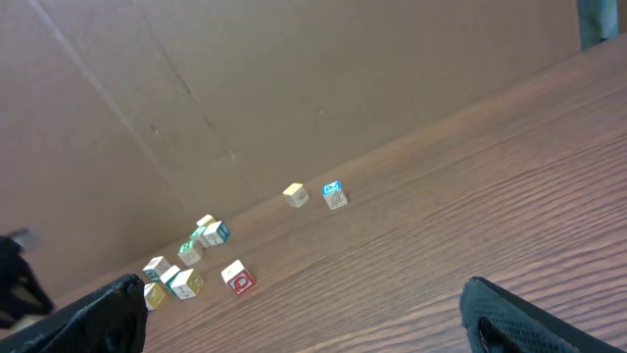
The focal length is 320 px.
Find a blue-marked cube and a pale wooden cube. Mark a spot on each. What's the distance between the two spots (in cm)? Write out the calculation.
Blue-marked cube: at (217, 231), depth ~ 57.0 cm
Pale wooden cube: at (188, 282), depth ~ 46.8 cm
Offset across the image ~ 5.9 cm
Depth offset = 57.0 - 46.8 = 10.2 cm
Distance = sqrt(offset across the image**2 + depth offset**2) = sqrt(5.9**2 + 10.2**2) = 11.8 cm
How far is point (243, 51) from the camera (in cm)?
54.8
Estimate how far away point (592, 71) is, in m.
0.49
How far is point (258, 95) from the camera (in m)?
0.58
